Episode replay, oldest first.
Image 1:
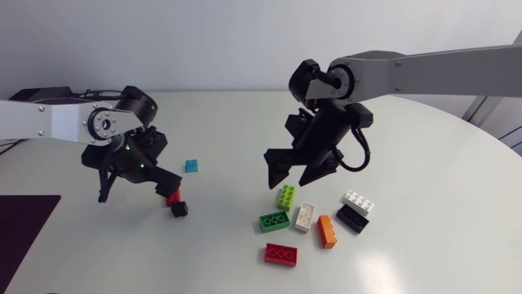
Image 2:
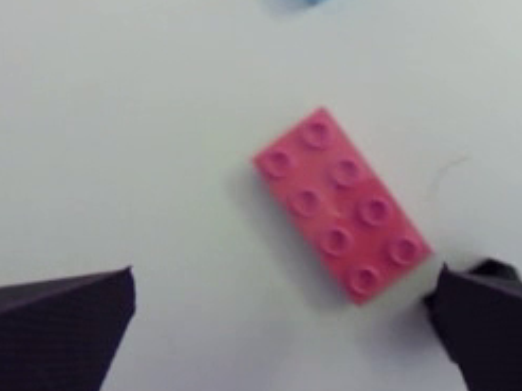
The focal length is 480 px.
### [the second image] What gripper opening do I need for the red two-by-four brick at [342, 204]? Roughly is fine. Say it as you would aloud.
Three centimetres.

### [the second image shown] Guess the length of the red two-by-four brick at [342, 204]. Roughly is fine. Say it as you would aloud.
Six centimetres.

